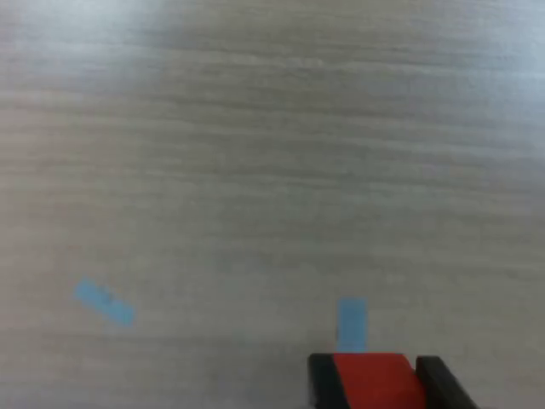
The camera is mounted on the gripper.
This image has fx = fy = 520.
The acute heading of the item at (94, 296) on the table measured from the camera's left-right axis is 34 deg.
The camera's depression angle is 78 deg.
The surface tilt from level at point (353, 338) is 1 deg.
